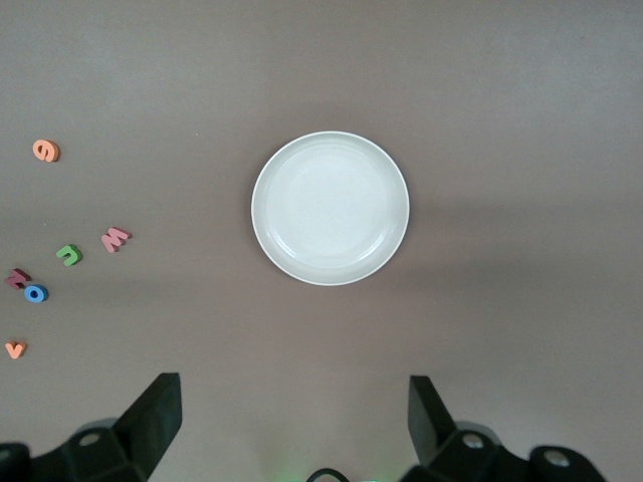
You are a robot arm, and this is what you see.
Operator: Tell me if pixel (93,124) is beyond 90 cm from the camera. Answer yes or no.
Robot: no
Operator: Tell me if pixel (510,119) is beyond 20 cm from the camera. Answer yes or no.
Robot: yes
Operator: Tell me if pixel (599,83) is beyond 25 cm from the camera. Answer yes or no.
Robot: yes
Operator: Tell me if pixel (393,331) is beyond 100 cm from the camera. Answer yes or no.
Robot: no
Operator: Tell me if pixel (27,344) is beyond 120 cm from the camera. Answer yes or no.
Robot: no
Operator: Tell me if pixel (289,108) is beyond 110 cm from the camera. Answer yes or no.
Robot: no
Operator: Using depth, how far is pixel (27,344) from pixel (510,119)? Reply in plain English.
Robot: Pixel (27,344) and pixel (510,119) are 73.3 cm apart.
